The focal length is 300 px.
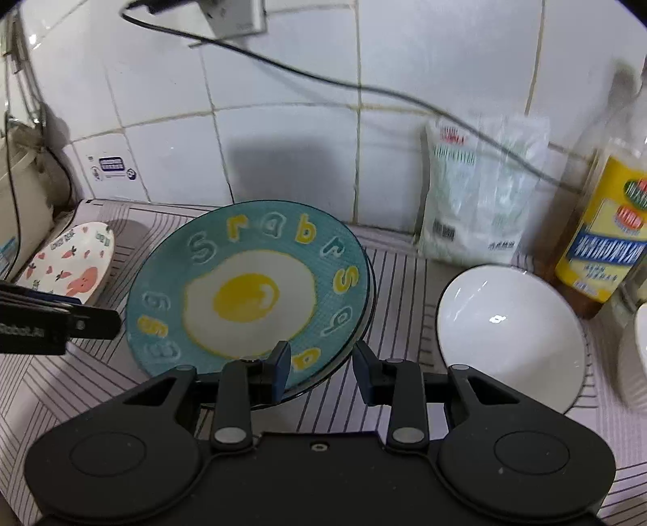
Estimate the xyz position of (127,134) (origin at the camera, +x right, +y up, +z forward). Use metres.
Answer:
(-0.252, 0.194, 0.301)

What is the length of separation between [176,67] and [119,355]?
291mm

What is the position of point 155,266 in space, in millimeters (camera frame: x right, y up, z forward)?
(-146, 14, 241)

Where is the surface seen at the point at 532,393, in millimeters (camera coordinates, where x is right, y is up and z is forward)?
(162, -84, 177)

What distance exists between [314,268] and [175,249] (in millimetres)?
132

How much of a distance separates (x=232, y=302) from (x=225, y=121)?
18.9 cm

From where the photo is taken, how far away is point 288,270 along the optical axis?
0.827 ft

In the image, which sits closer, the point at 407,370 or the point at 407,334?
the point at 407,370

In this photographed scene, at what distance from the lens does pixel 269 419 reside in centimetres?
19.2

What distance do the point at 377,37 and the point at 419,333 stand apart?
24.4cm

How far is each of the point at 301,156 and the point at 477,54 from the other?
0.196 metres

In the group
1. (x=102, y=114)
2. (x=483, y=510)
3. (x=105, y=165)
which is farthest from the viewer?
(x=105, y=165)

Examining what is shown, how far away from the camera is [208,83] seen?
9.40 inches

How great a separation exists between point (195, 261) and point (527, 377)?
0.304m

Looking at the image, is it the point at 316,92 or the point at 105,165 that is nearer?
the point at 316,92

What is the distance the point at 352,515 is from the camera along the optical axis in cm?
3.8

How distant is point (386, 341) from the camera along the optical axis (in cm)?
22.9

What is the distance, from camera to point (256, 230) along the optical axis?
0.279 m

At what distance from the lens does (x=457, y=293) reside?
190 millimetres

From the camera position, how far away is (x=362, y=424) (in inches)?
7.41

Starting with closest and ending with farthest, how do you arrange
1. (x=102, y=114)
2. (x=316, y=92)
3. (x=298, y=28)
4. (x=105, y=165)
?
(x=298, y=28) → (x=316, y=92) → (x=102, y=114) → (x=105, y=165)

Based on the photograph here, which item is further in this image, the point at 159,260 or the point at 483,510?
the point at 159,260

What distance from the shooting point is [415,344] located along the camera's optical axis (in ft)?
0.738
